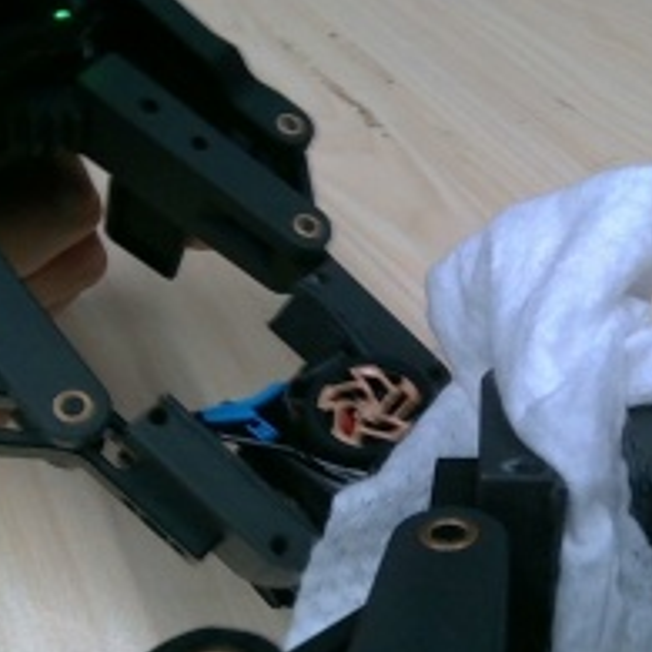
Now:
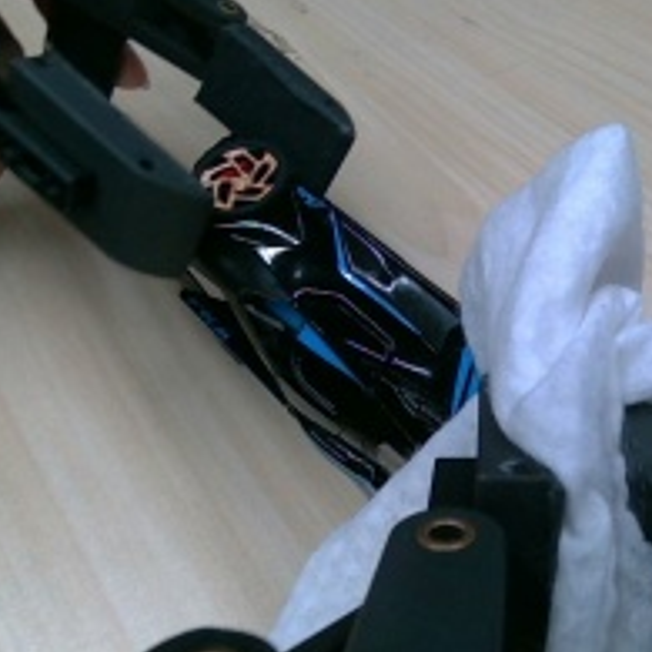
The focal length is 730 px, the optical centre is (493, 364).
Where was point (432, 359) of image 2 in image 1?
hidden
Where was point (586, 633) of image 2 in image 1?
moved
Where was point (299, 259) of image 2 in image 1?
moved
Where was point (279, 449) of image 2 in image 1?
hidden
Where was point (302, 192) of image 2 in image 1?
moved
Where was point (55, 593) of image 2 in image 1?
out of view
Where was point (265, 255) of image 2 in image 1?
moved
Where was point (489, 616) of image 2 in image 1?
on the gripper
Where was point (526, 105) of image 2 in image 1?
hidden
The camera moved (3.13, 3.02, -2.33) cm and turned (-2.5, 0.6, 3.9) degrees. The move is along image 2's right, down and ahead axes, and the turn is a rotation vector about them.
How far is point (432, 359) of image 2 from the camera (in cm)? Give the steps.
Match in image 1: hidden, so can't triangulate
Depth ≈ 14.4 cm
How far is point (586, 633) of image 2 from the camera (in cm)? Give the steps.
Match in image 1: it moved, so can't triangulate
Depth ≈ 7.6 cm
